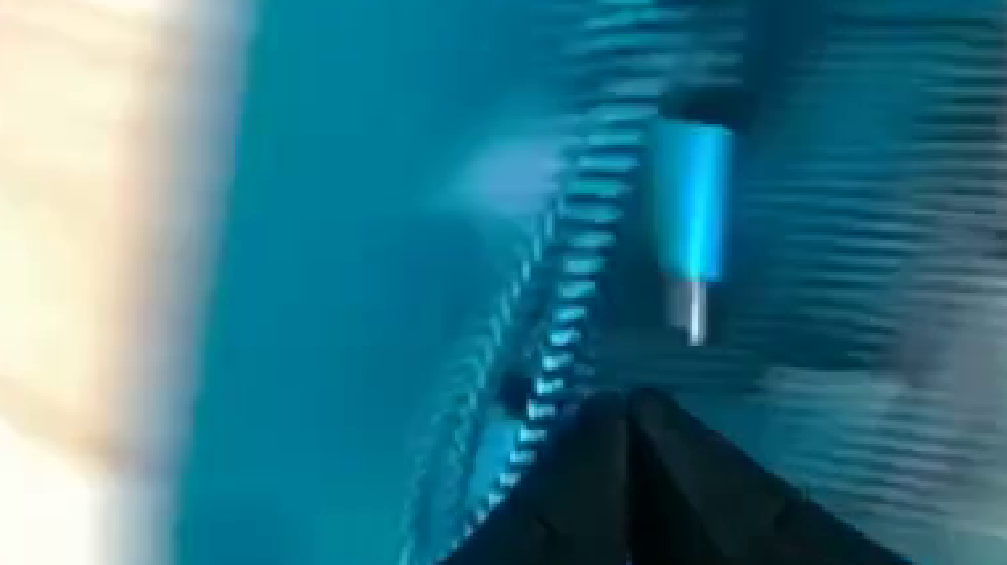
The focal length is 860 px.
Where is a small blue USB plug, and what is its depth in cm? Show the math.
Location: (691, 233)
Edges: (692, 122), (692, 344)
Apparent size = 344 - 122 = 222 px
Real size ~ 3.3 cm
Distance from the camera = focal length * real size / apparent size = 860 * 3.3 / 222 = 12.8 cm
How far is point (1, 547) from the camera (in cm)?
19.8
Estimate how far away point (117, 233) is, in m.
0.171
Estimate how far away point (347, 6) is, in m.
0.146
